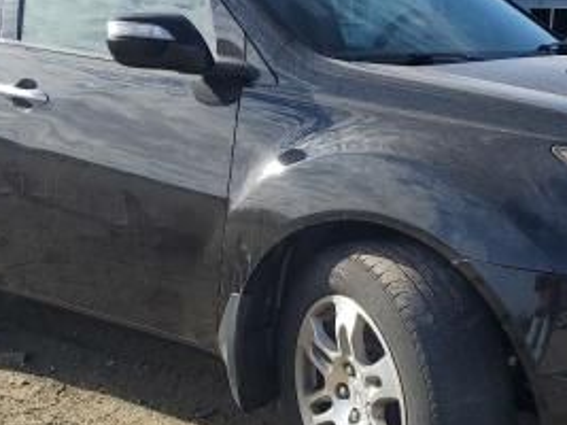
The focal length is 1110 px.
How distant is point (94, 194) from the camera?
378 cm

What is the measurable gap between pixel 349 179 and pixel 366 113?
0.21 m

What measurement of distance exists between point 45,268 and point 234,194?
1.00 metres

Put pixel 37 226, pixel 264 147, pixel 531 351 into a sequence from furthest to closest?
pixel 37 226, pixel 264 147, pixel 531 351

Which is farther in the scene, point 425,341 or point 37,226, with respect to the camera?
point 37,226

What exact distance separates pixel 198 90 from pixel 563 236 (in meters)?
1.33

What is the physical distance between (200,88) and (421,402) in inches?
49.6

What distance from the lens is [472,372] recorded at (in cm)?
289

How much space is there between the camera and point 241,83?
3.46 metres

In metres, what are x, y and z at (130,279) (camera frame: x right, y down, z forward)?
(-0.51, 0.22, 3.74)

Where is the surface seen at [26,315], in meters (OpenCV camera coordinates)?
(-1.25, 0.50, 5.42)

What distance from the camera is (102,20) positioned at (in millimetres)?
3917

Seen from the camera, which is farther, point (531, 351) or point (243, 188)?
point (243, 188)

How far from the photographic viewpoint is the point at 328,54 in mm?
3410

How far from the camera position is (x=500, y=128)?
294cm

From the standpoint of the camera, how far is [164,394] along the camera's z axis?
436 cm

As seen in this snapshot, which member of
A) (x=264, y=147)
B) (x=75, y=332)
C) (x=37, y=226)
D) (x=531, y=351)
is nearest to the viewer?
(x=531, y=351)

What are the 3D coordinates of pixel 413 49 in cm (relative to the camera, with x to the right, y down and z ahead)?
(43, -54, 367)

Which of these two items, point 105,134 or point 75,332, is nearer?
point 105,134

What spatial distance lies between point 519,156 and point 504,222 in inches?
7.2

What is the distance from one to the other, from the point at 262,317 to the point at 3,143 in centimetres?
129

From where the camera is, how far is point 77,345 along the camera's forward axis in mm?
4949

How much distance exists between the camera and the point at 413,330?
2921 mm
